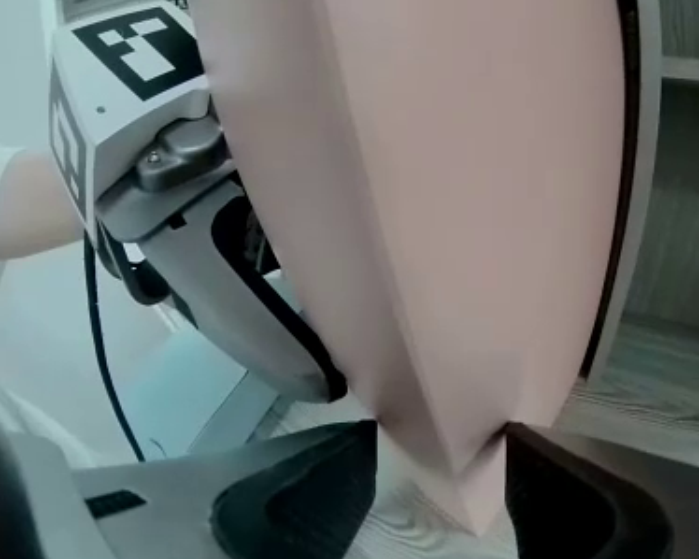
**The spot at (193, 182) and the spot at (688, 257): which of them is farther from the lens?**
the spot at (688, 257)

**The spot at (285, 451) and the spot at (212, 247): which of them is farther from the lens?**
the spot at (212, 247)

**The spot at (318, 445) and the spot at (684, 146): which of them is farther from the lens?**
the spot at (684, 146)

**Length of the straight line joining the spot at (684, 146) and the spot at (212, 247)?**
14.2 inches

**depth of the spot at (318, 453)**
2.8 inches

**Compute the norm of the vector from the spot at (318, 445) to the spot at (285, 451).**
0.4 inches

